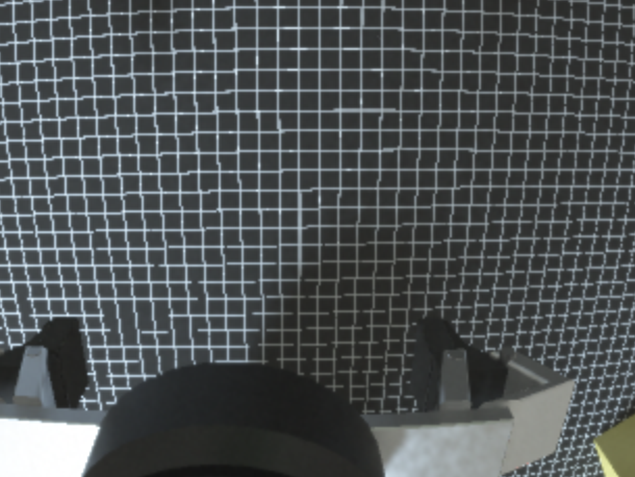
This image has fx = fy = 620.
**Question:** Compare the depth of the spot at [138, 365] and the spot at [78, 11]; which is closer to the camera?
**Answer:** The spot at [78, 11] is in front.

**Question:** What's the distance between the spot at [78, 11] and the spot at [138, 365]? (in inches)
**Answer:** Looks like 6.7 in.

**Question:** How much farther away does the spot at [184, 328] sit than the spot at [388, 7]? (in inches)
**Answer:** About 1.8 in further away.

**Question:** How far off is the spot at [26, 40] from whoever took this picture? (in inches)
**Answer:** Roughly 9.1 in.

